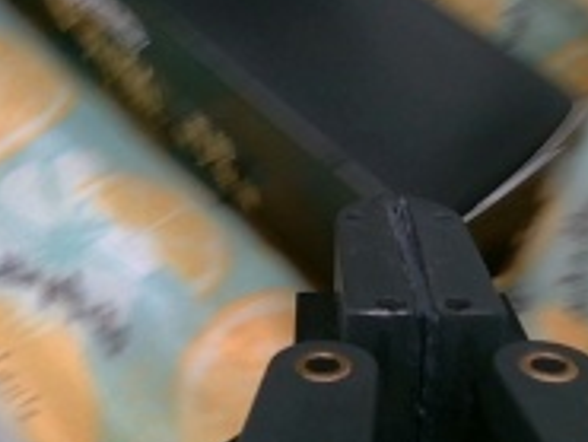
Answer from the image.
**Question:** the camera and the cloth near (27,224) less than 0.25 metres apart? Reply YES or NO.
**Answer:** YES

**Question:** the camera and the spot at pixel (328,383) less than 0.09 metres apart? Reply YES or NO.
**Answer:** YES

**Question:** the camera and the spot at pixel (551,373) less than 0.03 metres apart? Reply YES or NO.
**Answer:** NO

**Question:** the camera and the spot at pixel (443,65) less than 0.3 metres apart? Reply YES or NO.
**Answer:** YES

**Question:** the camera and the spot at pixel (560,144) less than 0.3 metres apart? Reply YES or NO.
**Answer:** YES

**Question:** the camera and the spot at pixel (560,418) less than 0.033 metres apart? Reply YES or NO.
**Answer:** NO

